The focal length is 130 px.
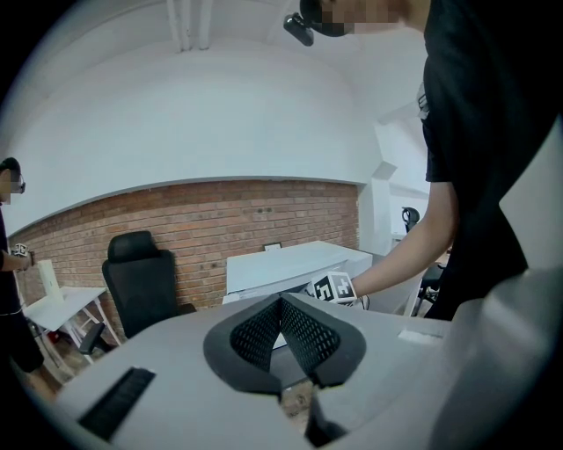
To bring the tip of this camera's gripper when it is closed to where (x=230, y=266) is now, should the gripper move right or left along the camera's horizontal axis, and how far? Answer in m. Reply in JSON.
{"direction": "left", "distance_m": 0.180}

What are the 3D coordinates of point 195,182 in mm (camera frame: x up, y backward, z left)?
(282, -755, 551)

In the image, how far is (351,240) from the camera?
54.46 inches

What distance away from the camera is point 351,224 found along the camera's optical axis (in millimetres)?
1370

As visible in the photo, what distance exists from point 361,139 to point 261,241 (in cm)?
149.3

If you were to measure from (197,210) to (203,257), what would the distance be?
0.328m

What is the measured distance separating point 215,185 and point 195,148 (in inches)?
10.85

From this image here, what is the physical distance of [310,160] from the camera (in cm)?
96.2

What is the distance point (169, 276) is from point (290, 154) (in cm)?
119.0

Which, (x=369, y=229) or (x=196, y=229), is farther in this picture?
(x=369, y=229)

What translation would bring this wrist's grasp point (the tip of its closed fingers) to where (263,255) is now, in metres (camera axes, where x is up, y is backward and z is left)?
(-0.067, -0.412, 0.076)

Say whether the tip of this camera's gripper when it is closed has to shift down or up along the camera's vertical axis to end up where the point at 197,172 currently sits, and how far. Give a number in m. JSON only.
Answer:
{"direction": "up", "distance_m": 0.368}

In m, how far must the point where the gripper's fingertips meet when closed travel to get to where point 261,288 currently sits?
0.217

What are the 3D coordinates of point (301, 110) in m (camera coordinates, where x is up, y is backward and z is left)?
(0.984, -0.911, -0.178)

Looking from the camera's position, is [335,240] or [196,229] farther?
[335,240]

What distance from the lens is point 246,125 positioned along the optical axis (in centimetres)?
76.3

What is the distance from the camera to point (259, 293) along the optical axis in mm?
294

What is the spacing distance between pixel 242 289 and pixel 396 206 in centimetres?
256.2

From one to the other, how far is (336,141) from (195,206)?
1302 millimetres

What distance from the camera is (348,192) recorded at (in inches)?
52.46

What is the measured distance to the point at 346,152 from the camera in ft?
3.654

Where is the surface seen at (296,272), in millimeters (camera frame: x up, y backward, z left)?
(-129, -353, -43)

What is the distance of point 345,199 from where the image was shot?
131.5cm

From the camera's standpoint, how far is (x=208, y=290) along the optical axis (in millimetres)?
860

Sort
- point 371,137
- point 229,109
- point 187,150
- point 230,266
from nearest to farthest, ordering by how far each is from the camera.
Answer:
point 230,266 < point 187,150 < point 229,109 < point 371,137

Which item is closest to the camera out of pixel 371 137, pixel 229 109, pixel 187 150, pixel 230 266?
pixel 230 266

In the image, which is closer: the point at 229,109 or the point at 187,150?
the point at 187,150
